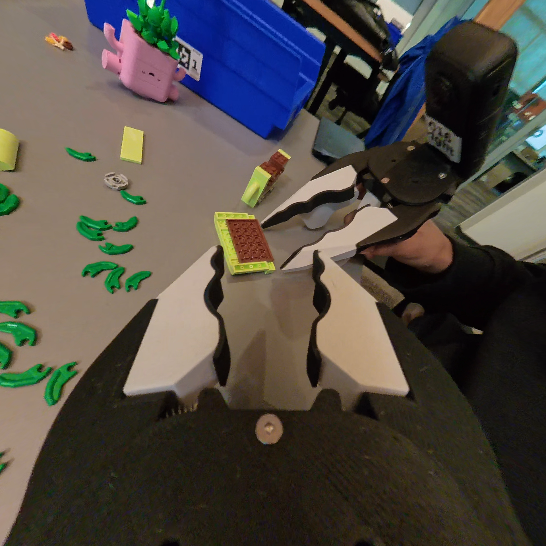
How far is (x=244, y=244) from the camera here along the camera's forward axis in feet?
0.67

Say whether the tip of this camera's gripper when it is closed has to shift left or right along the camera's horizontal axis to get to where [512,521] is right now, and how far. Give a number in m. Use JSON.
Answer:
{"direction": "right", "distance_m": 0.043}

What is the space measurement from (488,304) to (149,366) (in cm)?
32.5

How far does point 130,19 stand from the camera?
0.702ft

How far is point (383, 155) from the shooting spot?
0.21 m

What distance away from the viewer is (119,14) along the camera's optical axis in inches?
10.97

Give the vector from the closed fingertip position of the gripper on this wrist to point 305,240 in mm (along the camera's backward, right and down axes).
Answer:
(-107, 37, -23)

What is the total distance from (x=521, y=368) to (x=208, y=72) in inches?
17.47

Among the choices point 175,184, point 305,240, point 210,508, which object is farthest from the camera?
point 305,240

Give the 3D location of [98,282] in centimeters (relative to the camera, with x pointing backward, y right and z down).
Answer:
(-14.5, -11.1, 0.6)

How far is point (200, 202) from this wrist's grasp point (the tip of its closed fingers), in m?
0.11

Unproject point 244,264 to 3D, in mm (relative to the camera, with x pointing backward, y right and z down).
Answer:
(-191, -24, -7)

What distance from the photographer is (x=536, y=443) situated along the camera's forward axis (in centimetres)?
14.2

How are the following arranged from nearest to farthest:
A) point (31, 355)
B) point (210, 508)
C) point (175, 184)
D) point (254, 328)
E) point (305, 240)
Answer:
1. point (210, 508)
2. point (31, 355)
3. point (254, 328)
4. point (175, 184)
5. point (305, 240)

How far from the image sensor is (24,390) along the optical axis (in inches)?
4.24

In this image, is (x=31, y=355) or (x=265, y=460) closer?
(x=265, y=460)

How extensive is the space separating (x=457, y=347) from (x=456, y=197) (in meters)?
4.19

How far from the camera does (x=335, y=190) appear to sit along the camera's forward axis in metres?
0.21

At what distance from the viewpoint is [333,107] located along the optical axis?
191.1cm

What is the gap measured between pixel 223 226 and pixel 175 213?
1.66 inches

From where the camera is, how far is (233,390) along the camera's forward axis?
14.7 cm

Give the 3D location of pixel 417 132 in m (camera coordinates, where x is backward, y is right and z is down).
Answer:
(-3.323, 2.098, -2.032)

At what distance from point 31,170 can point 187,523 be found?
23.2 cm

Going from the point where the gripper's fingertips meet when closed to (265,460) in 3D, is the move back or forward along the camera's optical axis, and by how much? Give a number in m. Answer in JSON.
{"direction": "back", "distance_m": 0.107}

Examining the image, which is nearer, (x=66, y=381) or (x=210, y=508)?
(x=210, y=508)

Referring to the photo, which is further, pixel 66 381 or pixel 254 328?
pixel 254 328

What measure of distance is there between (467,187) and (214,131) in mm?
4915
